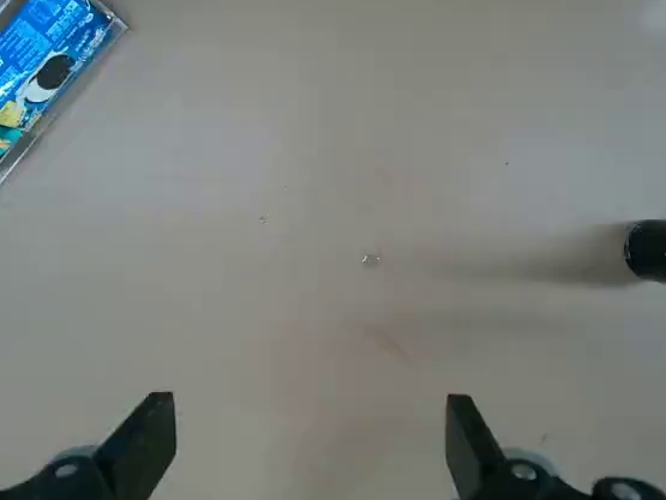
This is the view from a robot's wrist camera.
How far off is the spot at pixel (449,187) from whoever took this picture in inches? Number only. 24.7
Please compute the straight-line distance between the spot at pixel (276,23) and the spot at pixel (586,276). (in inches) Number only. 21.4
Give the depth of the spot at pixel (286,184) relative to the camera. (in inches) Number only. 24.3
How far from the camera would you say the spot at pixel (276,23) is in inches? Number only. 23.5
